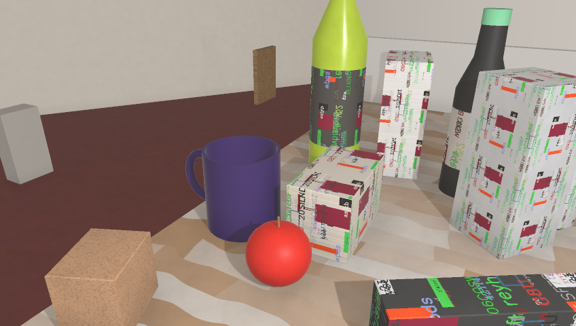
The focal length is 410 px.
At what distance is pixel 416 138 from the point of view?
1.837 ft

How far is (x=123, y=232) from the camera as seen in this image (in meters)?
0.350

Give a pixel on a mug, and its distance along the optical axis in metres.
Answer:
[238, 185], 0.413 metres

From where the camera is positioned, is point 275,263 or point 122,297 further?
point 275,263

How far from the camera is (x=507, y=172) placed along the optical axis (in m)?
0.393

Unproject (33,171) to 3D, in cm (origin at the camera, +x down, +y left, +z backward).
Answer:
(4.8, 142.9, -230.1)

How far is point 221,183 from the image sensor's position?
417 mm

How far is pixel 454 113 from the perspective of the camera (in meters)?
0.509

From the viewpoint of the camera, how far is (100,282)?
0.295 metres

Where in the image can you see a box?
(336, 200)

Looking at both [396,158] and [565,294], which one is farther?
[396,158]

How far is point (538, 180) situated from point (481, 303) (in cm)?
16.2

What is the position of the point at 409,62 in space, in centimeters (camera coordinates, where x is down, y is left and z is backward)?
(-12.9, -15.6, -52.4)

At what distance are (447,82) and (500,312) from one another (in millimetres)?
669

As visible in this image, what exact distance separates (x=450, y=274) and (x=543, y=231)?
0.118m

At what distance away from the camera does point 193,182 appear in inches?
19.28

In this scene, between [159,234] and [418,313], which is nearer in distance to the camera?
[418,313]

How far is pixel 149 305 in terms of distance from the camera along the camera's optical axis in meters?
0.355

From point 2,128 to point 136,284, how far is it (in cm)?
226.8
